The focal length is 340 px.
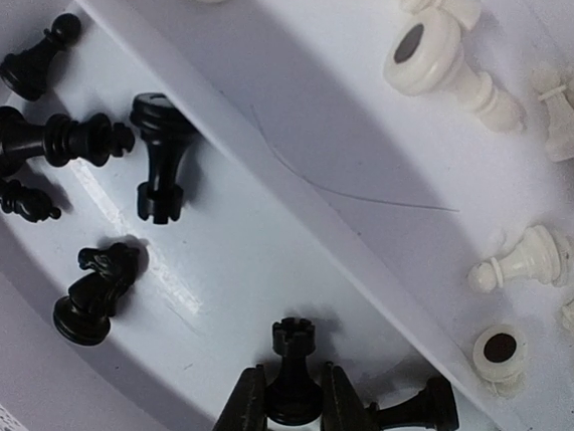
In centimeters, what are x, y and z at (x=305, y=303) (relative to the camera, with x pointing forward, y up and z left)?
(8.7, -2.3, -0.5)

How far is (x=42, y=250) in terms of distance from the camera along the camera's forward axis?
8.9 cm

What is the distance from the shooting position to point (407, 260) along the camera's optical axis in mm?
82

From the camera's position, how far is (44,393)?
79 mm

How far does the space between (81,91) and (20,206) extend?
3.7cm

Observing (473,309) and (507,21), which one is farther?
(473,309)

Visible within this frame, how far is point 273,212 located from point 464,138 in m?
0.05

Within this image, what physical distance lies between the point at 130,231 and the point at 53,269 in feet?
0.12

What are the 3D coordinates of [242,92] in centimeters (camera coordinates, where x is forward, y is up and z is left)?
(7.3, 2.7, 1.0)

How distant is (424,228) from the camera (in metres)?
0.08

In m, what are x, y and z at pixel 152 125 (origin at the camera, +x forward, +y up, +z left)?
(0.064, 0.018, 0.027)

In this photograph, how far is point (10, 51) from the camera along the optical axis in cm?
6.4

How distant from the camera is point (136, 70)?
0.07m

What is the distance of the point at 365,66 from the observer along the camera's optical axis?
0.07 m

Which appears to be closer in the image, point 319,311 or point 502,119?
point 502,119

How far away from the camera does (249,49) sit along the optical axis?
70 millimetres

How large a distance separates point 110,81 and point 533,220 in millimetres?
117

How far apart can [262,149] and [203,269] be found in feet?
0.12

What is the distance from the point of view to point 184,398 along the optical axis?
0.330ft

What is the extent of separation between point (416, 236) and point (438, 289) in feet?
0.06
